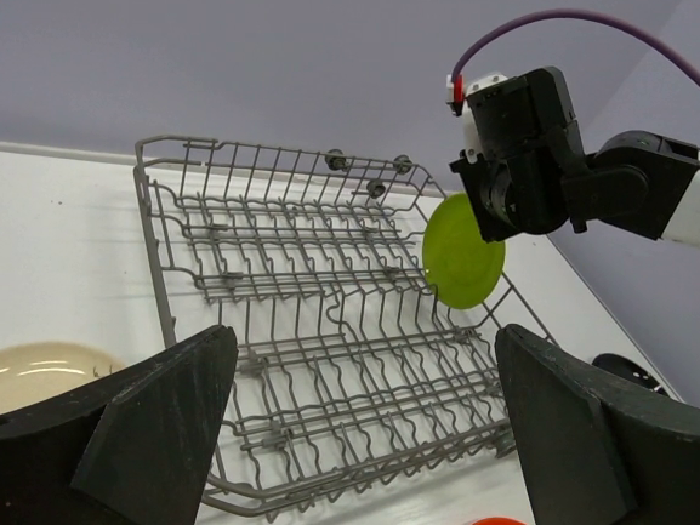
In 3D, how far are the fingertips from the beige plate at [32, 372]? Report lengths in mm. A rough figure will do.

392 mm

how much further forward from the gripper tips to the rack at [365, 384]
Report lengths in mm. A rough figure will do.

163 mm

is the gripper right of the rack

Yes

